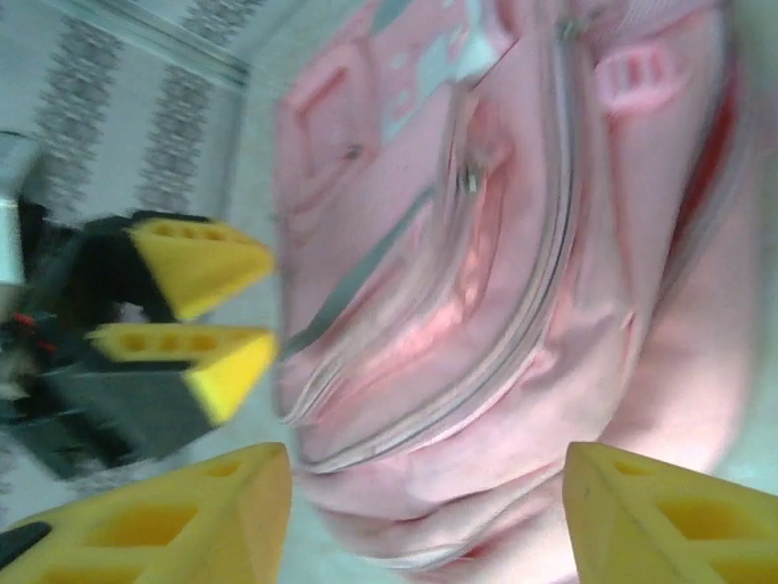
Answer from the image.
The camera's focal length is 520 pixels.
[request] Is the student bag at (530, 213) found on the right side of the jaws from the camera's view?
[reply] Yes
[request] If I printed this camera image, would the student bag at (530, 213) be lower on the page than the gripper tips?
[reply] No
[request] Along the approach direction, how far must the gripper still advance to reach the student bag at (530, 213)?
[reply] 0.134 m
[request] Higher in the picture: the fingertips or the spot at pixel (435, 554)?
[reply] The fingertips
